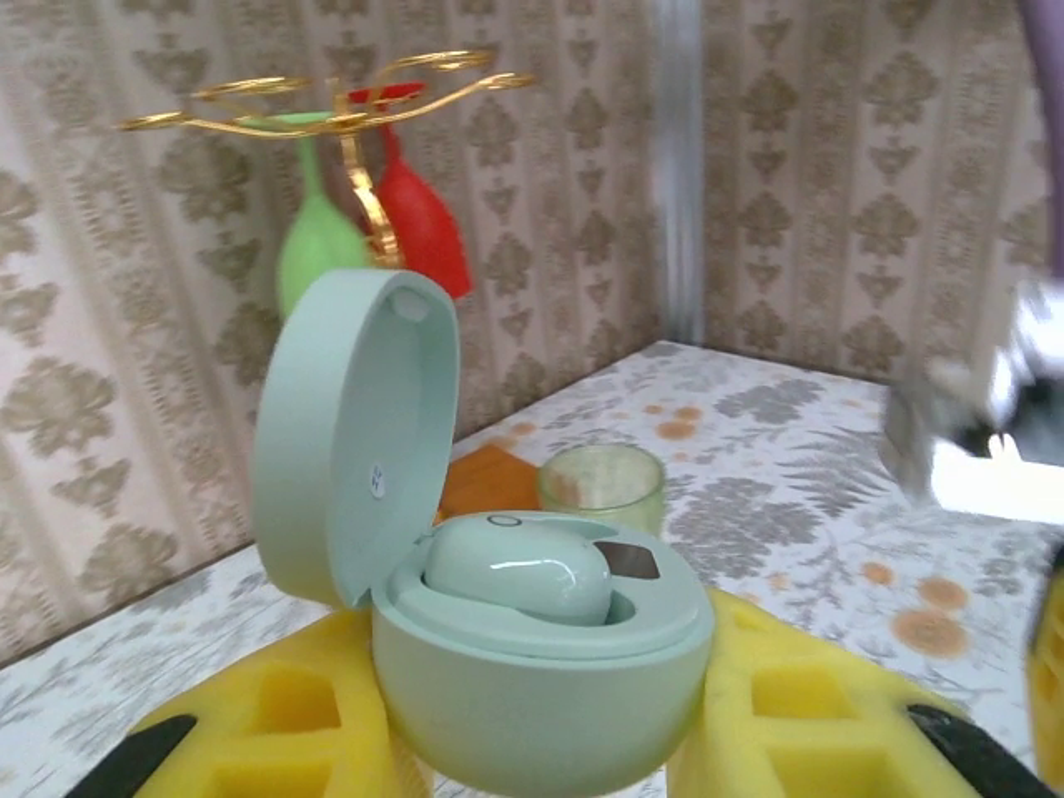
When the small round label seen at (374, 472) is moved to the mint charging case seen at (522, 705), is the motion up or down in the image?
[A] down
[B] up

A

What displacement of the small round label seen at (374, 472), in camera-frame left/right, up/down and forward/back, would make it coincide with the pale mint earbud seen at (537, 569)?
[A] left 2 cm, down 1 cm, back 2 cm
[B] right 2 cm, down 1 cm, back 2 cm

B

